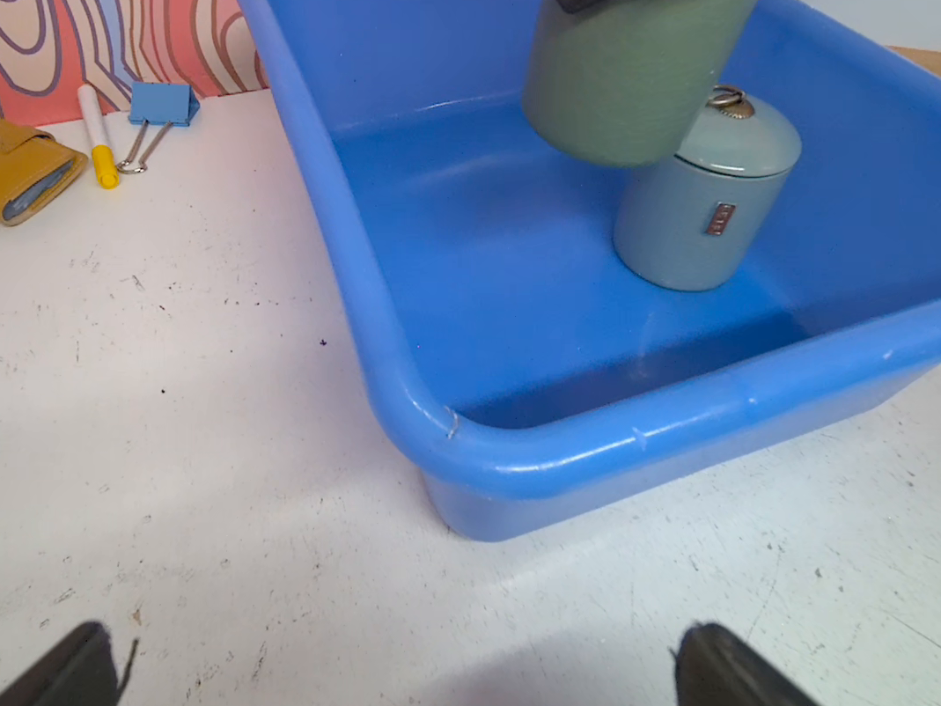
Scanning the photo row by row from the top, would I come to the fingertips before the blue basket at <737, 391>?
no
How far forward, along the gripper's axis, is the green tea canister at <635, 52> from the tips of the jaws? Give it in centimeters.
19.0
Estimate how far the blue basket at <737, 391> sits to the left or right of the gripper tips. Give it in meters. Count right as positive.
0.099
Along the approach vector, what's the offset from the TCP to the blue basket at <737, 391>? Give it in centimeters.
8.2
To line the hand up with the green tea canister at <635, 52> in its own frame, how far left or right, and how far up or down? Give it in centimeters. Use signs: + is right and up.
9.5, 7.2
